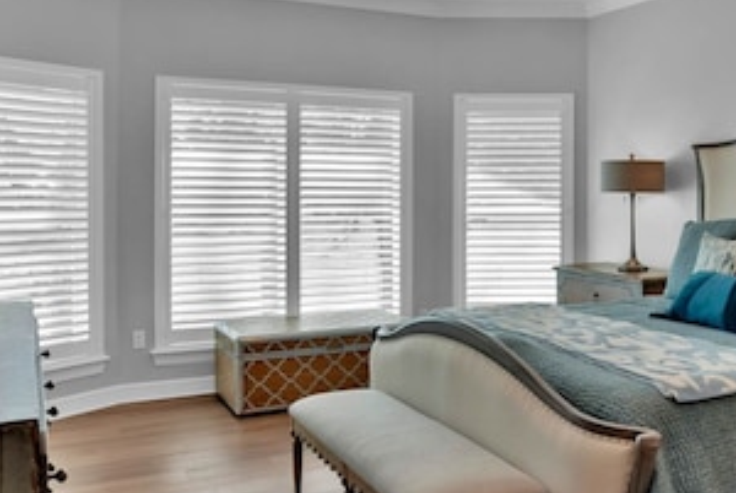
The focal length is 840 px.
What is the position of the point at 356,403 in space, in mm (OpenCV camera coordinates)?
(-26, 608, 3379)

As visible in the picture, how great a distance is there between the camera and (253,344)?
16.9 ft

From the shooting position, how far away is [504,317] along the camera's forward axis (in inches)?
149

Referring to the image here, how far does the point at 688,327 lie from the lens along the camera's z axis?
12.0ft

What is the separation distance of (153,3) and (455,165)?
7.53 ft

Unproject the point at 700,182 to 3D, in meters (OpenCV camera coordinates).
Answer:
(2.08, -0.40, 4.98)

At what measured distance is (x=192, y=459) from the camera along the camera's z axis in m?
4.46

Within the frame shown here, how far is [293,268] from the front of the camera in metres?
5.90

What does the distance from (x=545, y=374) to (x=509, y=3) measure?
12.9ft

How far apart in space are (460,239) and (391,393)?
8.61 ft

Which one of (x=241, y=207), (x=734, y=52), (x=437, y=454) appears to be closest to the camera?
(x=437, y=454)

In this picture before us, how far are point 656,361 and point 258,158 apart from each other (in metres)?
3.55

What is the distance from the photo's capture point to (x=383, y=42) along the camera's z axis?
602 cm

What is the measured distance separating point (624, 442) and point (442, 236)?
3.97 metres

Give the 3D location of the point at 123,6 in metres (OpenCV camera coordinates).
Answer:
(-1.48, -1.51, 5.45)

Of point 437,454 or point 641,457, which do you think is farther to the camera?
point 437,454

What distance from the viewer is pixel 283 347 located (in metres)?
5.25

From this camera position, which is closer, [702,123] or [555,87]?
[702,123]

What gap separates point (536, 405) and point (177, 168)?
3546mm

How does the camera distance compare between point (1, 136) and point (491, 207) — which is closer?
point (1, 136)

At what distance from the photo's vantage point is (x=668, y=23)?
17.4 ft

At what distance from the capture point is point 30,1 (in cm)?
503

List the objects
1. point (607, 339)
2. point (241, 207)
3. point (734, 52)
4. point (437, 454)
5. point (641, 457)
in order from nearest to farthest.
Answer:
point (641, 457) → point (437, 454) → point (607, 339) → point (734, 52) → point (241, 207)
